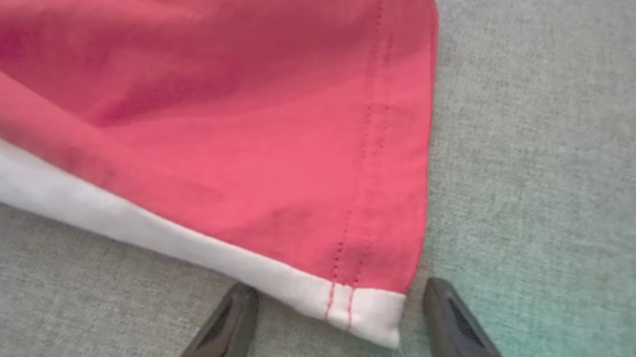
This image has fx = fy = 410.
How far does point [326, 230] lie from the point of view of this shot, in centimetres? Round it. 10 centimetres.
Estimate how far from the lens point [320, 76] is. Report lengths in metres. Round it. 0.13 metres.
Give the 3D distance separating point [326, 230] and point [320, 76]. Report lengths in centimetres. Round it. 6 centimetres.
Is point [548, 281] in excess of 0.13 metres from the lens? Nope.
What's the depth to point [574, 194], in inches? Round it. 4 inches.
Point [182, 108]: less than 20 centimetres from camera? Yep.
